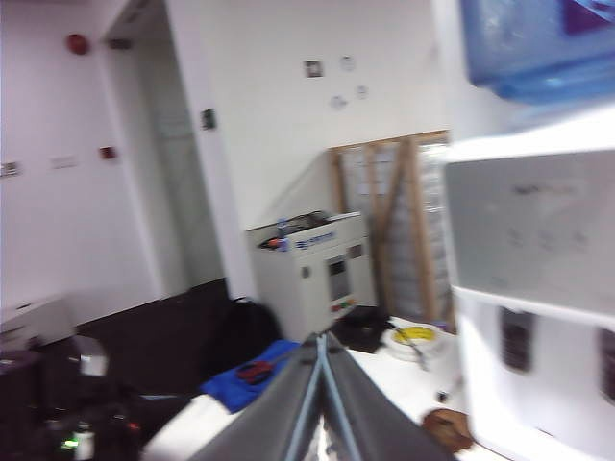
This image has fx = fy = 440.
In camera coordinates, point 146,233 has a depth of 3.68 m.
From the lens, point 504,376 is about 0.57 m away.
From where the picture was taken, point 109,105 is about 3.44 m away.
